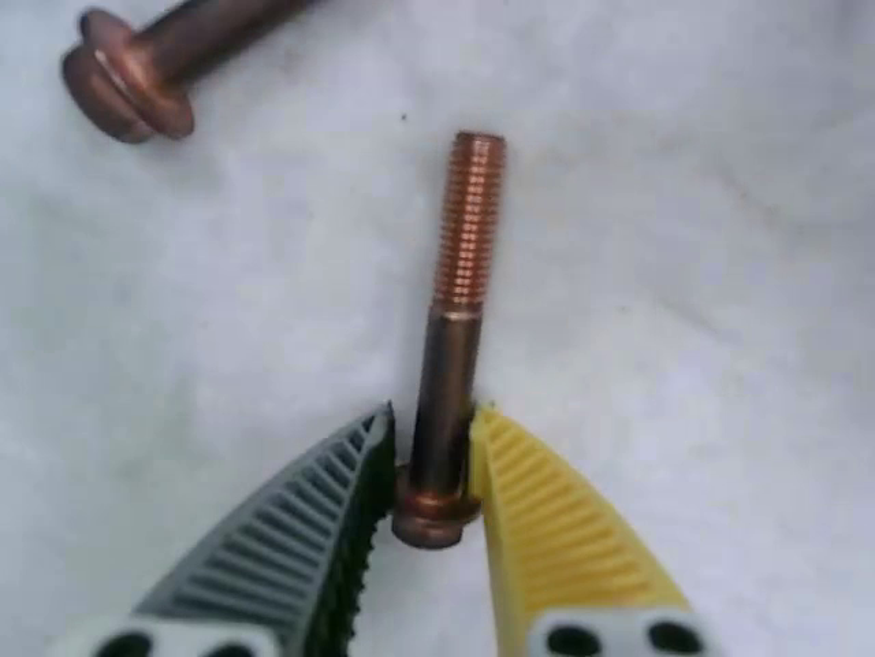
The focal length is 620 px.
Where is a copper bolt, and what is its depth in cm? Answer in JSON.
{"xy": [453, 329], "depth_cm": 10.5}
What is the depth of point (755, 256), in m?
0.10
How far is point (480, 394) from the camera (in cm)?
11.7
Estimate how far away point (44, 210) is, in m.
0.11
